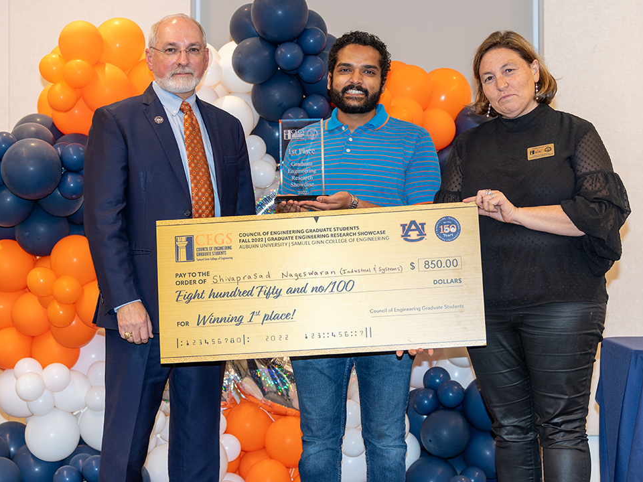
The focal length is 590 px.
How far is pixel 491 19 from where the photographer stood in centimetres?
371

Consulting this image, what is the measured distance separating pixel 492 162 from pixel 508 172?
7 centimetres

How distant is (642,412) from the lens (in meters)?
1.69

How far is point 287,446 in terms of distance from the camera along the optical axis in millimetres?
2733

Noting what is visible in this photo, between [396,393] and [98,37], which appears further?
[98,37]

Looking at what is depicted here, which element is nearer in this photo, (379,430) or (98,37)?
(379,430)

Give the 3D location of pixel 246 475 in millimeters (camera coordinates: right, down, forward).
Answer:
(-361, 1130, 2857)

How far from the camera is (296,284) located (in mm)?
1871

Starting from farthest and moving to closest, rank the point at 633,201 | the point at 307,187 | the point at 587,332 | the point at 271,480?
the point at 633,201 → the point at 271,480 → the point at 307,187 → the point at 587,332

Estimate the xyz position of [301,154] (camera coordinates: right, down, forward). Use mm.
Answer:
(-72, -322, 2194)

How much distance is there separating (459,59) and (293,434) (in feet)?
8.19

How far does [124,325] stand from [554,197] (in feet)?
4.67

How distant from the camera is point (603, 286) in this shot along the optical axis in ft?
6.20

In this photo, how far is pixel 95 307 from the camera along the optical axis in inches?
104

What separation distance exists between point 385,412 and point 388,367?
0.15 m

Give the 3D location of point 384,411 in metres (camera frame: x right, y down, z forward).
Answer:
(0.22, 0.59, 2.04)

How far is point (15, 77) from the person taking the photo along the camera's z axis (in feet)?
12.3

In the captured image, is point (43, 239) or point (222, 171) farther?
point (43, 239)

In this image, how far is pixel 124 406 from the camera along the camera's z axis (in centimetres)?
196

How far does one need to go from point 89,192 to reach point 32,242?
1.06 m

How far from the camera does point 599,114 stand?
357 centimetres

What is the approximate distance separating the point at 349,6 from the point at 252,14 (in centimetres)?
111

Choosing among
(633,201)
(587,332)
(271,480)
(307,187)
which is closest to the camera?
(587,332)
